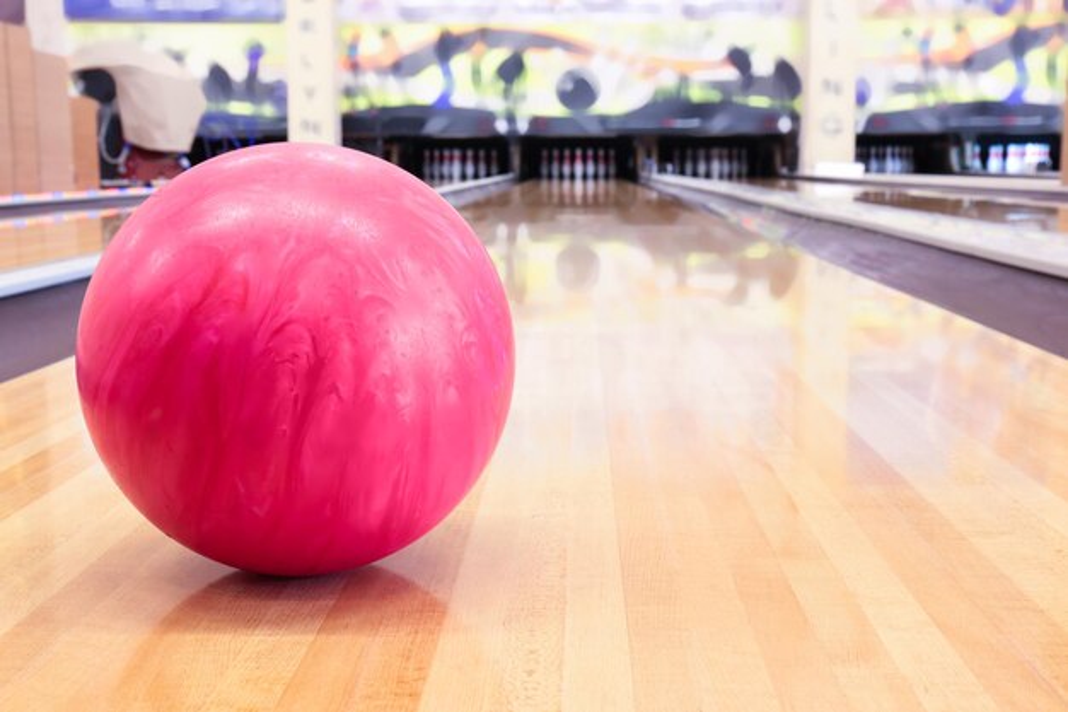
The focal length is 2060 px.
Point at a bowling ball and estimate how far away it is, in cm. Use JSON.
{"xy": [296, 359], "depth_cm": 101.8}
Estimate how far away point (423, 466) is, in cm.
102.6
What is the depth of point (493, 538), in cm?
105.8
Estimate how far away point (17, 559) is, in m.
1.048
